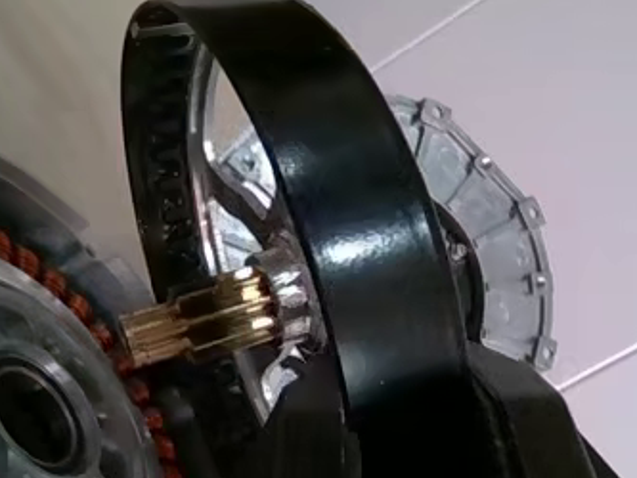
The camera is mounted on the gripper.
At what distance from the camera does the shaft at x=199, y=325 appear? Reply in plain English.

The shaft at x=199, y=325 lies at roughly 132 mm from the camera.

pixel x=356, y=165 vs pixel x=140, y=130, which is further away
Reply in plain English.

Of pixel x=356, y=165 and pixel x=140, y=130, the one with the larger depth is pixel x=140, y=130.

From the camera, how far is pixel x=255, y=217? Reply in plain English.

Along the camera's viewing axis, pixel x=255, y=217 is 167 mm out.

